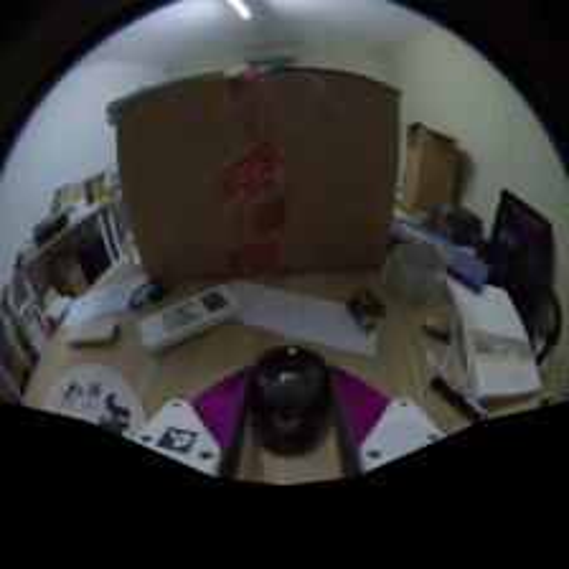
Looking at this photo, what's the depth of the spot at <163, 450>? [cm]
6.1
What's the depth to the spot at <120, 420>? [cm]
13.6
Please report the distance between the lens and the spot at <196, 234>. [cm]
29.6
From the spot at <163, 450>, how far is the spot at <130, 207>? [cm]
32.4
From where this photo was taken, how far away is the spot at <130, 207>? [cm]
25.7
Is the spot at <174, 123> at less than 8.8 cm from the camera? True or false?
False.
